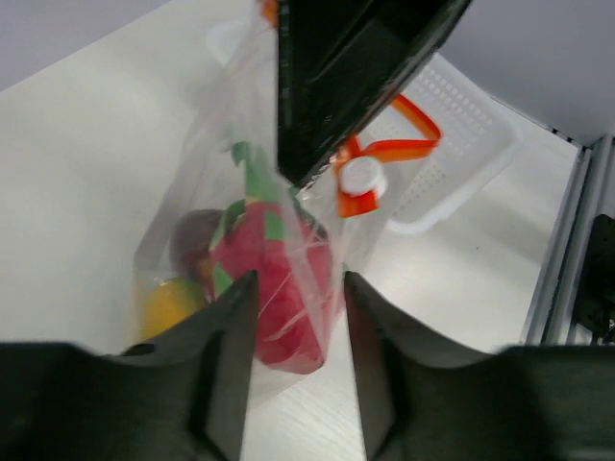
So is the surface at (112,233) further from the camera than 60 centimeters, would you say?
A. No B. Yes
A
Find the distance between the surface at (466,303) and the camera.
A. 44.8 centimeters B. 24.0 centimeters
A
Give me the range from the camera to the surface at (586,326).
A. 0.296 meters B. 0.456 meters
B
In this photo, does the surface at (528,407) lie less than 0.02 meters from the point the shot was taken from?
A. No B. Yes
A
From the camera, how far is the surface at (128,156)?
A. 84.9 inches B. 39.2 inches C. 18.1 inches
C
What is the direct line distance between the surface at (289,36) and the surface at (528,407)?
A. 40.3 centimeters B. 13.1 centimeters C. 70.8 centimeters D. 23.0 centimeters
B
